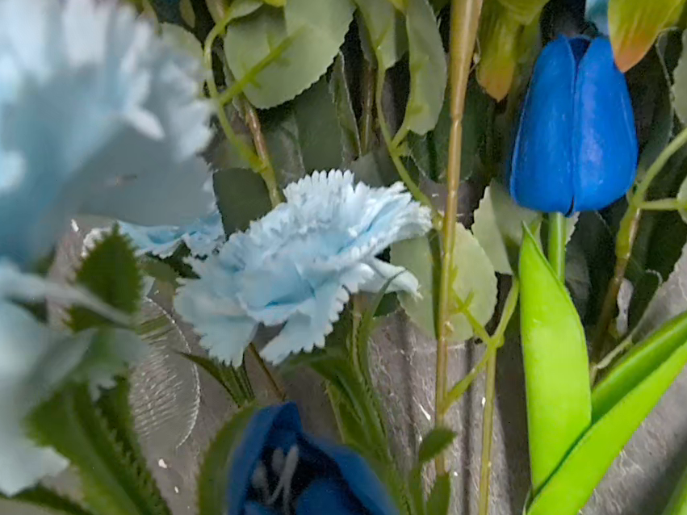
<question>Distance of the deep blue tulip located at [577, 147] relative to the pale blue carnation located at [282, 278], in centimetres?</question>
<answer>About 8.2 centimetres, straight-line.</answer>
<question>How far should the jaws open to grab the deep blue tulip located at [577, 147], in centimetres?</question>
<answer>Approximately 2.9 centimetres.</answer>
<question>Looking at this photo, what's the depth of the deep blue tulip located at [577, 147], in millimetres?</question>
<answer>Approximately 139 millimetres.</answer>
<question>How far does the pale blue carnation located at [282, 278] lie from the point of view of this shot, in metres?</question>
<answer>0.136 metres from the camera.</answer>
